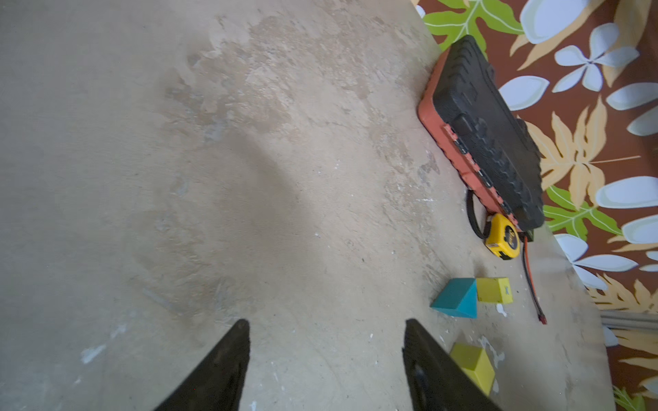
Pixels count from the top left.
Q: Based on the wrist camera image, which vertical direction must the end effector shift to point directly at the yellow cube near (469,356)? down
Please say if the yellow cube near (469,356) is on the left or right of the tool. right
What's the forward offset of the yellow cube near (469,356) from the fingertips along the tool axis? about 84 mm
